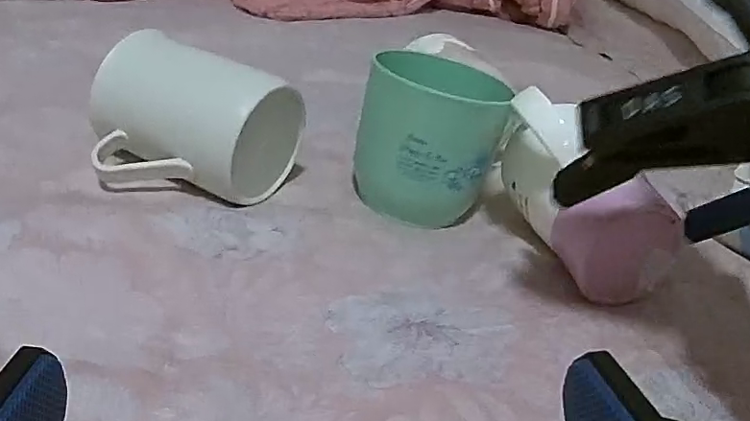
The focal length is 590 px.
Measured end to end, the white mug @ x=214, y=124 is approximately 13.0 centimetres.
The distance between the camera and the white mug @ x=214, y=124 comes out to 30.3 centimetres.
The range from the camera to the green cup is 31.0 centimetres.
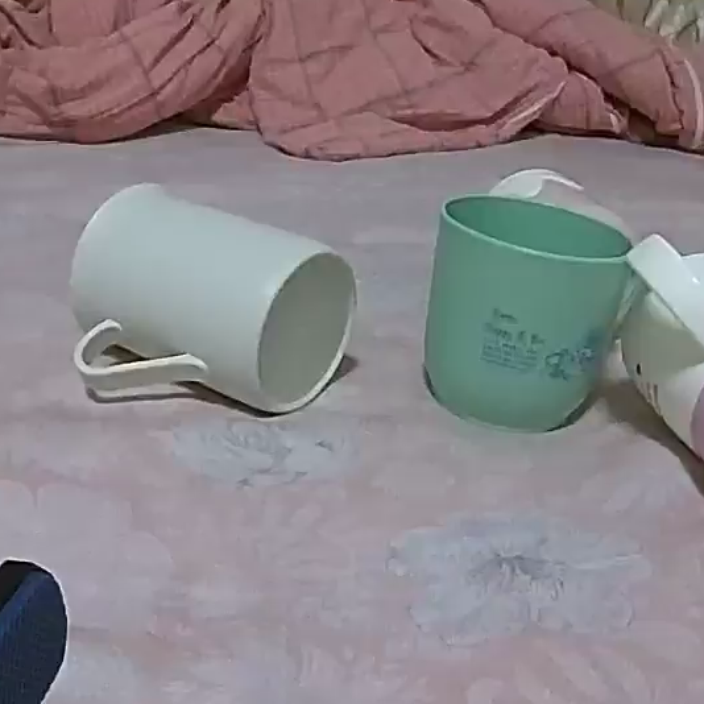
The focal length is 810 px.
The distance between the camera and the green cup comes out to 32.8 centimetres.
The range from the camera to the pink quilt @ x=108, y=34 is 91.7 centimetres.
